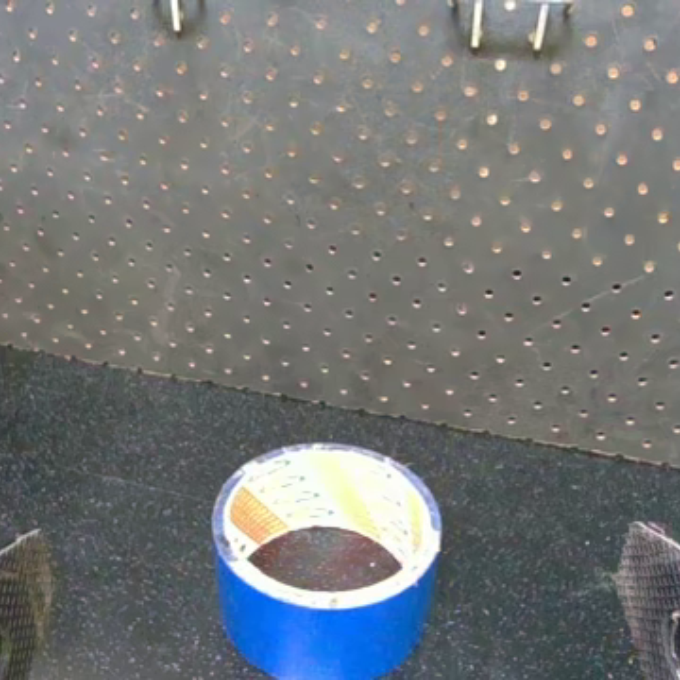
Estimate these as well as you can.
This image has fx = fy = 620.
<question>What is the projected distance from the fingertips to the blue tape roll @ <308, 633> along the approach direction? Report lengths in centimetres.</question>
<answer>7.2</answer>
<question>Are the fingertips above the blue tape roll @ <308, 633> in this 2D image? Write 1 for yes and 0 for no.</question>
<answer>1</answer>
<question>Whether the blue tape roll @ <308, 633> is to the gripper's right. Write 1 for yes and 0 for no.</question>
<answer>0</answer>
